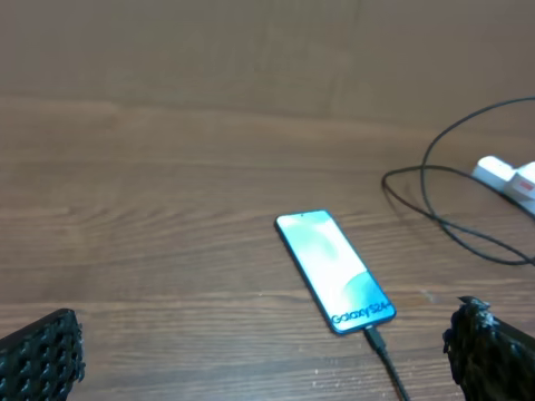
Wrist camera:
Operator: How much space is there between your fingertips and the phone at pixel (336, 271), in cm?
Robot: 31.5 centimeters
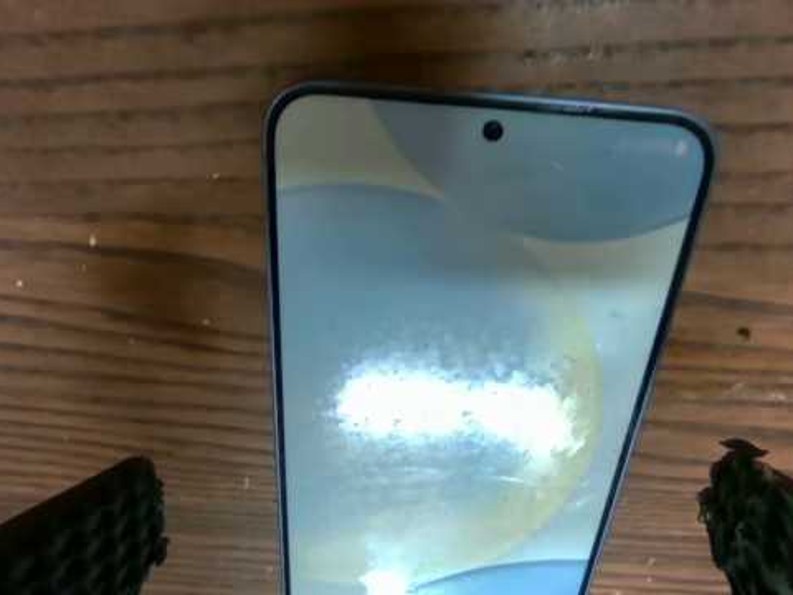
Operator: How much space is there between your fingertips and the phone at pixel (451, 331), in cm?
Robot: 3.0 centimeters
